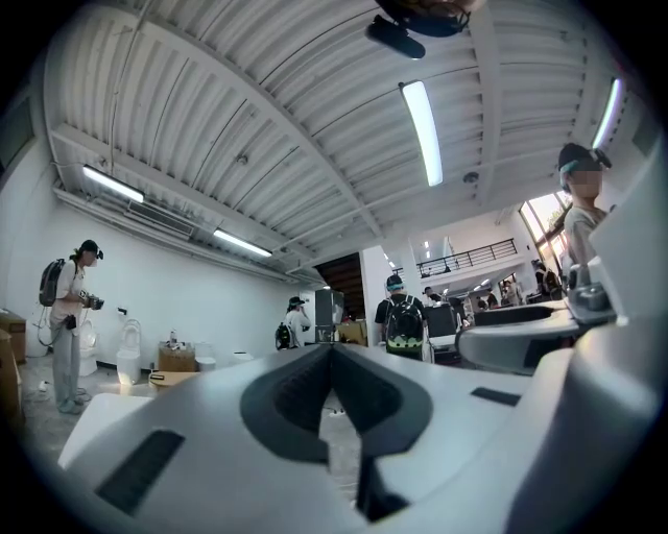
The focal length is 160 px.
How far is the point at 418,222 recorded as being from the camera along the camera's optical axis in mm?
2558

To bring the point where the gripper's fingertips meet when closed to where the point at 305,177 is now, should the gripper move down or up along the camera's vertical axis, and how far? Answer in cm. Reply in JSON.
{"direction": "up", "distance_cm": 122.6}

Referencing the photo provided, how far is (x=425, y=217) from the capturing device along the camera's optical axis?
2497 millimetres

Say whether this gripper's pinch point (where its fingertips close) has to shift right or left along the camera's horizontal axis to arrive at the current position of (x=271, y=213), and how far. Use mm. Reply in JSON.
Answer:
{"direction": "left", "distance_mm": 1009}

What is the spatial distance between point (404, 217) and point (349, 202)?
110.7 cm

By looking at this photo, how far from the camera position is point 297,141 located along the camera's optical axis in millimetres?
1239

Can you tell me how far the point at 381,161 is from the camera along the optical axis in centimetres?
163.5

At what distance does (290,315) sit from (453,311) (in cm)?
262.1

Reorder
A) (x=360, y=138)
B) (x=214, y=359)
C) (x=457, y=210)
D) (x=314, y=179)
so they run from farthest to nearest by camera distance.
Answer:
(x=214, y=359), (x=457, y=210), (x=314, y=179), (x=360, y=138)

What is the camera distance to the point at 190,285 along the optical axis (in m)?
2.567

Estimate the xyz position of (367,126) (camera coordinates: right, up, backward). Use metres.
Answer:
(0.357, 1.428, -1.247)

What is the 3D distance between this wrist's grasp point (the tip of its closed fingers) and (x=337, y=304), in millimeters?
3596

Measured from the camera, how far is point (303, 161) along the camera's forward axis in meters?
1.625

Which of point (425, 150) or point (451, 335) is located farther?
point (451, 335)

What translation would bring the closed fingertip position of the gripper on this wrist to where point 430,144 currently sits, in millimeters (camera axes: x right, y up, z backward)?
(907, 1212, -990)

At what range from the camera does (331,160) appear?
1.613 metres

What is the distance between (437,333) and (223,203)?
12.992 ft

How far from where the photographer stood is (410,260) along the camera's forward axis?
2.533 m

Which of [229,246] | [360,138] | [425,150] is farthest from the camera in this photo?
[229,246]

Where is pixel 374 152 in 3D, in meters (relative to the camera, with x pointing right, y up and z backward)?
(0.478, 1.324, -1.532)

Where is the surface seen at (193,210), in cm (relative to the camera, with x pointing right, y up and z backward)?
(-235.1, 98.8, -206.6)

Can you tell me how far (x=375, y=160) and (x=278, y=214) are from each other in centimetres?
169.9

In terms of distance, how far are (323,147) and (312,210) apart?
1.069 m

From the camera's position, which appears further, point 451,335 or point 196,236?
point 196,236

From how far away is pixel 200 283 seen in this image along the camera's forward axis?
2766 mm

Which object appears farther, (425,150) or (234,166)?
(234,166)

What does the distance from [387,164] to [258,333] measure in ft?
14.304
